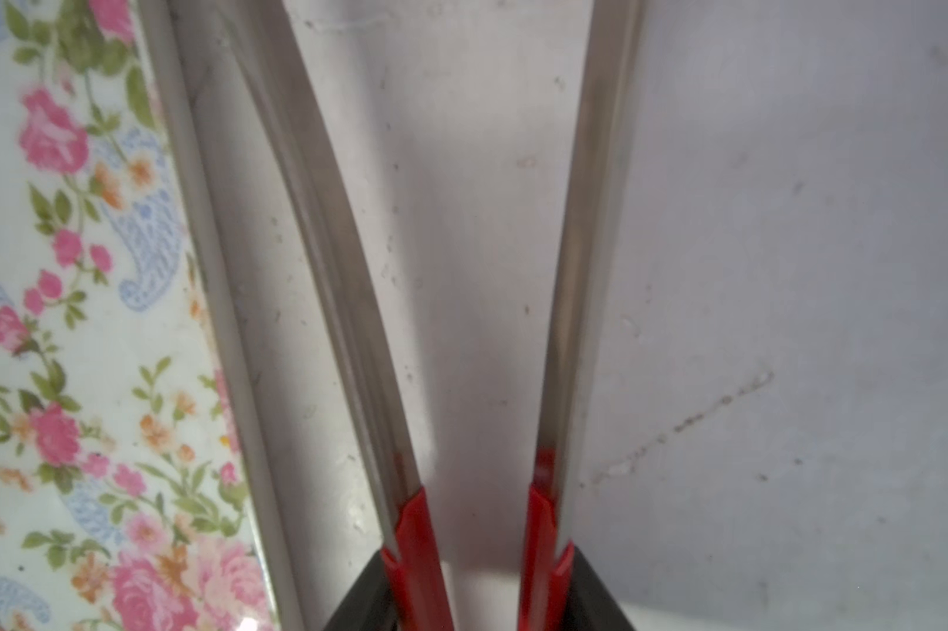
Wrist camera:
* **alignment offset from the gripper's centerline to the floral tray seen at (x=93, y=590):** 4.7 inches left / 1.2 inches down
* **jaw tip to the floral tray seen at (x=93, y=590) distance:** 4.9 inches
